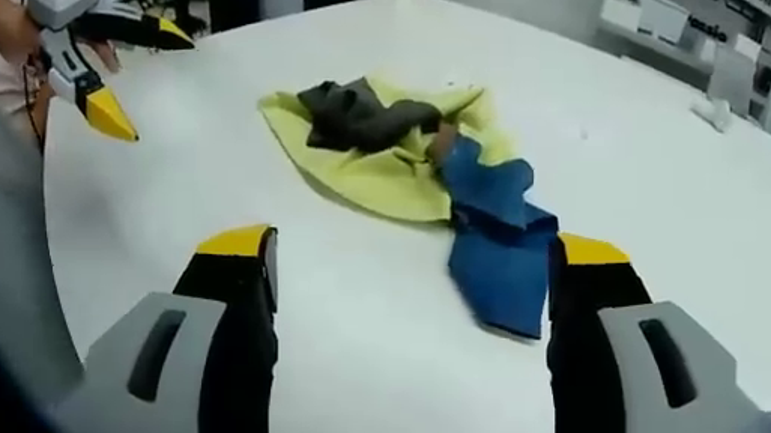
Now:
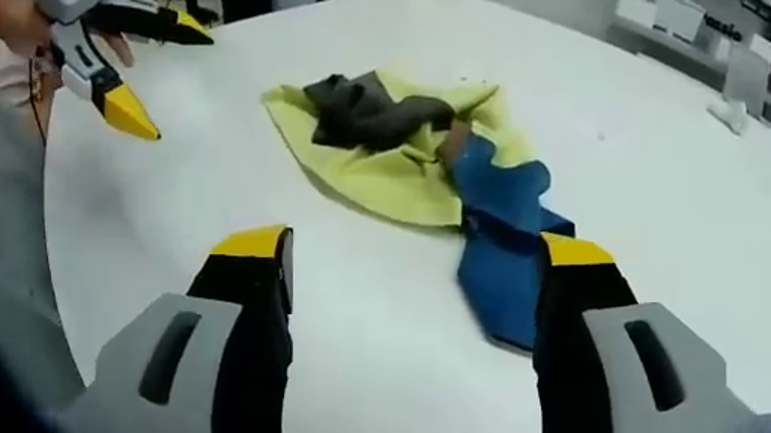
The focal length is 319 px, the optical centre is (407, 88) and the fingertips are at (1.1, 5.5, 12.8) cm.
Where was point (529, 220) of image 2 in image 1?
[513, 214]
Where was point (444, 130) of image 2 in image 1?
[432, 132]
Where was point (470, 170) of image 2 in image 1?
[458, 169]
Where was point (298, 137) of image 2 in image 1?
[294, 141]
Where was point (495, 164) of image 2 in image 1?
[481, 163]
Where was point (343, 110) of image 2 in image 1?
[337, 115]
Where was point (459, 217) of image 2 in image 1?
[448, 212]
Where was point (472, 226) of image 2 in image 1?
[462, 220]
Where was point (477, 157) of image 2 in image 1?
[464, 156]
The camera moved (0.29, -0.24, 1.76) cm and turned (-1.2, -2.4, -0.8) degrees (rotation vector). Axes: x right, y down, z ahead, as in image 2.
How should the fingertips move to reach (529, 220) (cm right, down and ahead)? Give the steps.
Match in image 1: (513, 214)
Lens distortion: too large to triangulate
Estimated depth ≈ 22.8 cm
Right of the camera ≈ 9.9 cm
Down from the camera ≈ 10.6 cm
Offset = (right, down, depth) - fingertips = (9.9, 10.6, 22.8) - (1.1, 5.5, 12.8) = (8.8, 5.1, 10.0) cm
Would the fingertips close on that exact spot? no
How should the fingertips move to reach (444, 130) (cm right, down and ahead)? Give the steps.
Match in image 1: (432, 132)
Lens distortion: small
Corrected for the turn = (432, 132) rotated by (1.2, 2.4, 0.8) degrees = (445, 126)
Parallax in y = 126 - 130 = -4 px, too small to triangulate
Estimated depth ≈ 32.4 cm
Right of the camera = (x - centre x) × depth / focal length = (444 - 407) × 32.4 / 319 = 3.8 cm
Down from the camera = (y - centre y) × depth / focal length = (130 - 88) × 32.4 / 319 = 4.3 cm
Offset = (right, down, depth) - fingertips = (3.8, 4.3, 32.4) - (1.1, 5.5, 12.8) = (2.7, -1.2, 19.6) cm
Would the fingertips close on that exact spot? no
